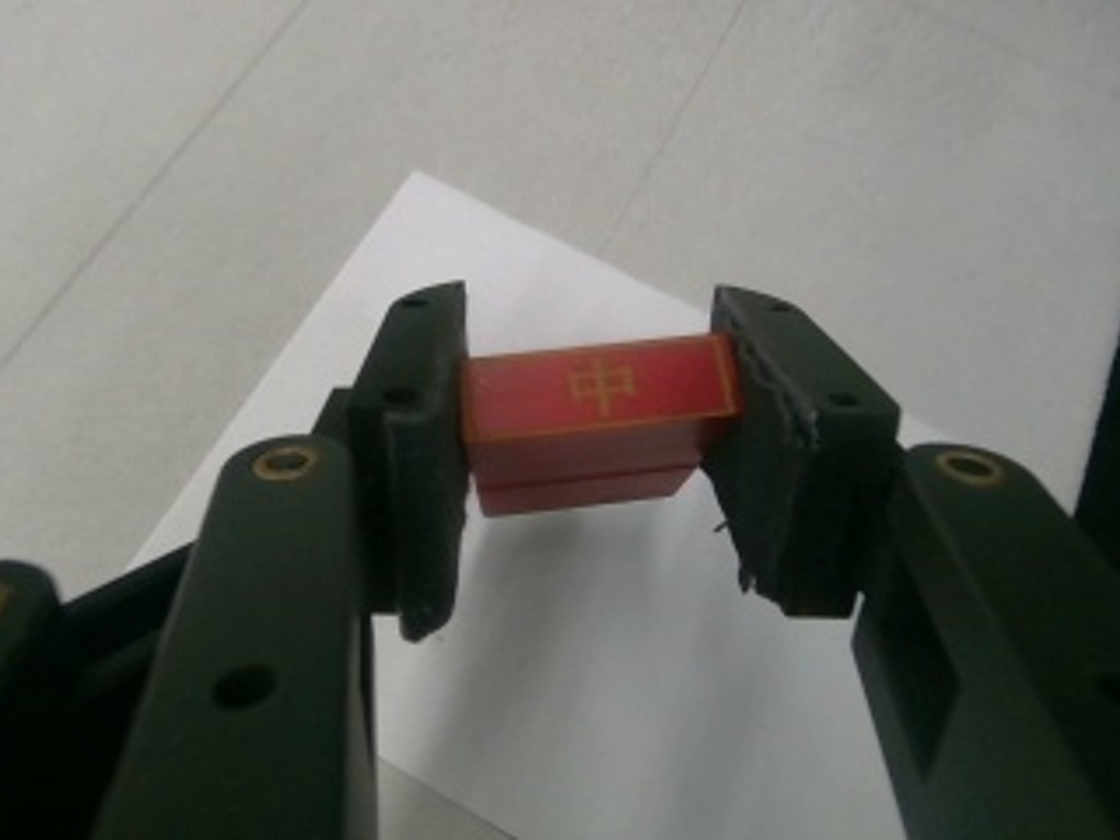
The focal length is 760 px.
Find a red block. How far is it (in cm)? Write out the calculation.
Pixel: (593, 421)
Edge pixels: (467, 438), (736, 411)
Apparent size = √((736 - 467)² + (438 - 411)²) = 270 px
True size ≈ 3.5 cm
Depth = focal length · true size / apparent size = 760 · 3.5 / 270 = 9.9 cm
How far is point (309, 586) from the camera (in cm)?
6.1
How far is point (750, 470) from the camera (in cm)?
9.6
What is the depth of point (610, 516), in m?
0.14
